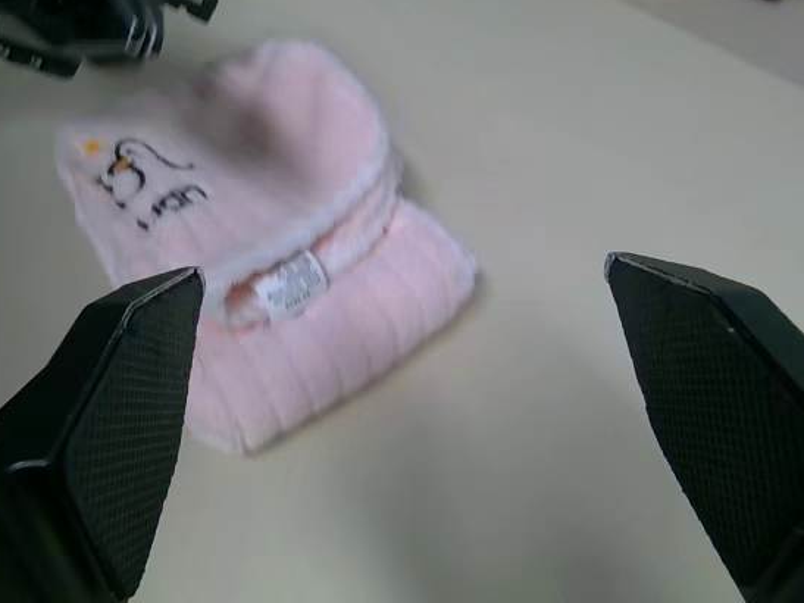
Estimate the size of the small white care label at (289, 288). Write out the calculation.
Physical size ≈ 2.8 cm
Opposite edges: (262, 305), (322, 269)
Size in pixels = √((322 − 262)² + (305 − 269)²) = 70 px
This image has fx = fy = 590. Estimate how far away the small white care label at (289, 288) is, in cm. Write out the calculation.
Depth = focal length × physical size / size in pixels = 590 × 2.8 / 70 = 23.6 cm
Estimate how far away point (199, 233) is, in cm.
23.8
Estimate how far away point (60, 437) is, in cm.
5.6
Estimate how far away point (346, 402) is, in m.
0.21
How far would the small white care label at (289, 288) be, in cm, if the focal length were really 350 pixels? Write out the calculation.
Depth = focal length × physical size / size in pixels = 350 × 2.8 / 70 = 14.0 cm
